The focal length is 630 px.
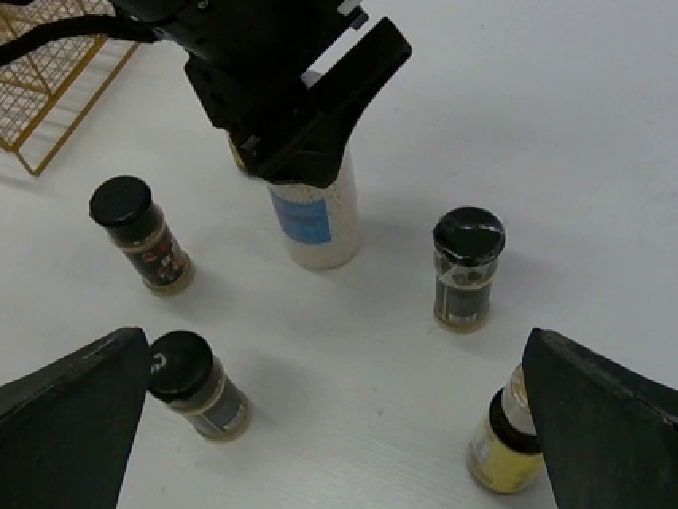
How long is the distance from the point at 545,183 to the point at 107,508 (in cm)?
44.3

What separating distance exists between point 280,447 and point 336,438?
38 millimetres

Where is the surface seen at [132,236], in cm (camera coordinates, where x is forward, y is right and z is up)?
(40.8, -13.5, 1.2)

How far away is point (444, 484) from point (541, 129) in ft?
0.988

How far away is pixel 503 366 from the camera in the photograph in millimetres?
429

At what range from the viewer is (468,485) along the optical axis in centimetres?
39.3

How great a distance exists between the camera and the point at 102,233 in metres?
0.518

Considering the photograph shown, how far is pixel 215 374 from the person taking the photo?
34.9 cm

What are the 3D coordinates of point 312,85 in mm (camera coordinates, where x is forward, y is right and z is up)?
(315, -13, 85)

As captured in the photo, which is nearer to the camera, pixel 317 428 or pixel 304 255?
pixel 317 428

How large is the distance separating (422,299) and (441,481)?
127 mm

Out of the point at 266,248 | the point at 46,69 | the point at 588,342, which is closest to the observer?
the point at 588,342

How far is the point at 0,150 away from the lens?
1.892ft

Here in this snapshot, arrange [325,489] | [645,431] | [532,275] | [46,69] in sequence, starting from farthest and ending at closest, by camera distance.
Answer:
1. [46,69]
2. [532,275]
3. [325,489]
4. [645,431]

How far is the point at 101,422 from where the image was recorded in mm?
121

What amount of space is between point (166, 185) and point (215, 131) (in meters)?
0.068

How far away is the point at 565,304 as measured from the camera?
0.447 meters

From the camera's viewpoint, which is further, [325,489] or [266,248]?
[266,248]

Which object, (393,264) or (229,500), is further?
(393,264)

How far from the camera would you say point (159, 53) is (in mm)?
621

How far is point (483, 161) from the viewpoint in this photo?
51.6cm

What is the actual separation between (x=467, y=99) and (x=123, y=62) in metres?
0.338

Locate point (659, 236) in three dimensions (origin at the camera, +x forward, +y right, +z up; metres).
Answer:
(0.467, 0.239, 0.014)
